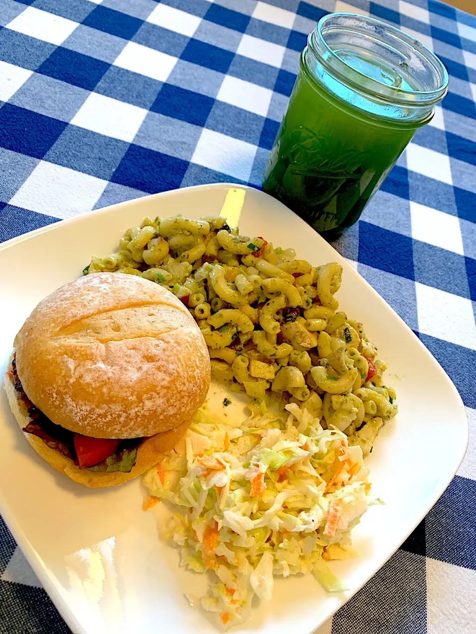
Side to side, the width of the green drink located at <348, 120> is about 7.8 cm.
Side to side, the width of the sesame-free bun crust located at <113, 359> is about 9.7 cm.
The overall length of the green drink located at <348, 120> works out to 13.2 cm.
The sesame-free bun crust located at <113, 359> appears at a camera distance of 28.8 cm.
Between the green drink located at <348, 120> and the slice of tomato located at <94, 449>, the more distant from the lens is the green drink.
